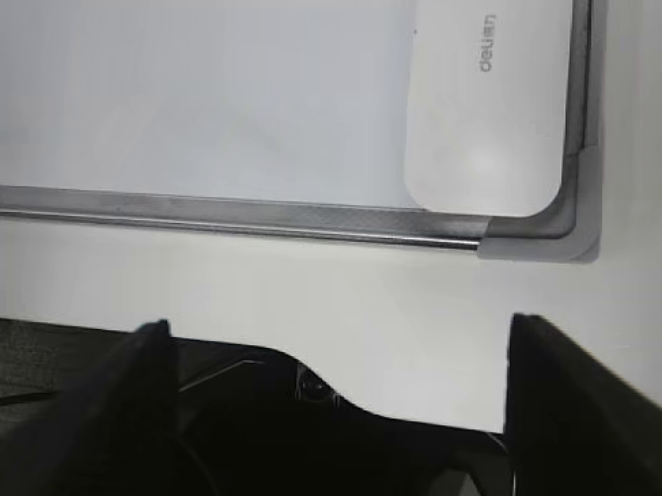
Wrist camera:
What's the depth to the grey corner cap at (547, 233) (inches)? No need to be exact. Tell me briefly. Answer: The distance from the camera to the grey corner cap at (547, 233) is 10 inches.
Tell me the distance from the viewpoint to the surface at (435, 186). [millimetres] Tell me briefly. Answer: From the viewpoint of this photo, the surface at (435, 186) is 258 millimetres away.
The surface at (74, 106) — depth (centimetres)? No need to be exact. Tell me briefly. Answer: The range from the camera to the surface at (74, 106) is 35 centimetres.
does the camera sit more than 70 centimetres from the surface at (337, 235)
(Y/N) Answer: N.
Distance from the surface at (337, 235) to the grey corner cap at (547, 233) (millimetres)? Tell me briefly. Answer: The distance from the grey corner cap at (547, 233) to the surface at (337, 235) is 89 millimetres.
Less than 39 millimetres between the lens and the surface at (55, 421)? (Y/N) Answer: N.
